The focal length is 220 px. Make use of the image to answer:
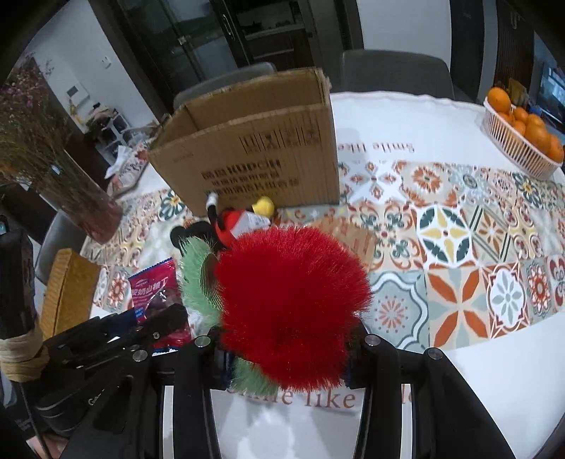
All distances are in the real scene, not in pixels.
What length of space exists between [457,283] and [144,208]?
0.590 metres

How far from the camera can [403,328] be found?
0.199 meters

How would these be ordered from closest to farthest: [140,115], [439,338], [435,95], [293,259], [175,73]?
1. [293,259]
2. [439,338]
3. [435,95]
4. [175,73]
5. [140,115]

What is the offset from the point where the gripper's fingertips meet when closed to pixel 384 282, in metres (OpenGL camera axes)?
(0.112, -0.009, -0.100)

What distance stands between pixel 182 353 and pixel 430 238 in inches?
11.32

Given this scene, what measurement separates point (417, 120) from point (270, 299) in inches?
19.64

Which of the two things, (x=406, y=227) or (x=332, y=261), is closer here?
(x=332, y=261)

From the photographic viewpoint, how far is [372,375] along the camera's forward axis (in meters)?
0.062

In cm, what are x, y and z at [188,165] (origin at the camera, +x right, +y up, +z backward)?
(-12.0, 9.6, -23.6)

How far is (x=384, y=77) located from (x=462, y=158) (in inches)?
13.84

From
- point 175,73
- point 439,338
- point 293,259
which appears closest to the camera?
point 293,259

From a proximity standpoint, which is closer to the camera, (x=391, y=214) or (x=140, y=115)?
(x=391, y=214)

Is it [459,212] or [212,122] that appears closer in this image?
[459,212]

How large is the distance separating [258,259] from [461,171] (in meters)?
0.390

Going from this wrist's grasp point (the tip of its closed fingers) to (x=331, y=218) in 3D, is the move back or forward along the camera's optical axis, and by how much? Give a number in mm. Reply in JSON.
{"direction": "forward", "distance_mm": 132}

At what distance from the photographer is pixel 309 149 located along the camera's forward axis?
0.695ft

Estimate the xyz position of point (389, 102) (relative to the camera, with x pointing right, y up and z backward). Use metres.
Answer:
(0.256, 0.347, -0.410)

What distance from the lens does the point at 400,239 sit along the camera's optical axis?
248mm

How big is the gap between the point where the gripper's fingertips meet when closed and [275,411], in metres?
0.159

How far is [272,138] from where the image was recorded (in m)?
0.202

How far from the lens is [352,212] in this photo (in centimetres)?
28.4

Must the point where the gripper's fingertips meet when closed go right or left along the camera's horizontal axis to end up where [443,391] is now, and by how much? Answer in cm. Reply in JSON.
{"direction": "right", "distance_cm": 5.1}

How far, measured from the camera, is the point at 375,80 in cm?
44.7

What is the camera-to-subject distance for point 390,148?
328 mm

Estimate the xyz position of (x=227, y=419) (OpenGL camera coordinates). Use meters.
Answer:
(-0.070, -0.210, -0.189)

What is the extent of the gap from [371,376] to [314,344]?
0.025m

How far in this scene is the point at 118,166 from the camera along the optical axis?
18.92 inches
